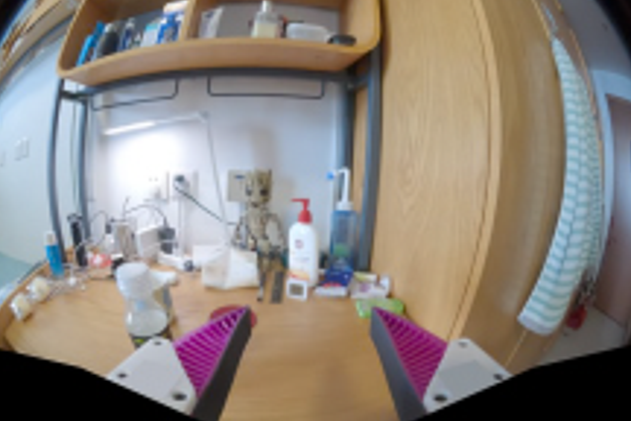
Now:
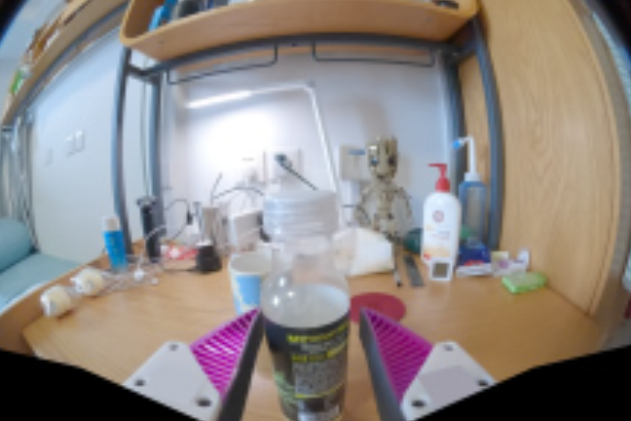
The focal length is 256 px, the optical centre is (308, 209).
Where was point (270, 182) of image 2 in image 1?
[171, 199]
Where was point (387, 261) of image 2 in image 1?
[253, 279]
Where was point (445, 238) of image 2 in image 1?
[305, 262]
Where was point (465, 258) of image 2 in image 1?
[327, 279]
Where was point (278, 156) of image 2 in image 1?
[178, 177]
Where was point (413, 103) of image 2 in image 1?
[304, 130]
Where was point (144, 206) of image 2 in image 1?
[73, 222]
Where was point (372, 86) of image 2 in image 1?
[266, 113]
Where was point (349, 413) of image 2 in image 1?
hidden
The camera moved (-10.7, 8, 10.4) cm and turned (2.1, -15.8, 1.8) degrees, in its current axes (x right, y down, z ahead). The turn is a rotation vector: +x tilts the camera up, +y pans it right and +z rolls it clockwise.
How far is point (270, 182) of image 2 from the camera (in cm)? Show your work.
In image 1: (171, 199)
Lens distortion: too large to triangulate
Depth by eye ≈ 67.5 cm
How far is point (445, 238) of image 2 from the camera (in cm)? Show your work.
In image 1: (305, 262)
Lens distortion: too large to triangulate
Depth by eye ≈ 42.5 cm
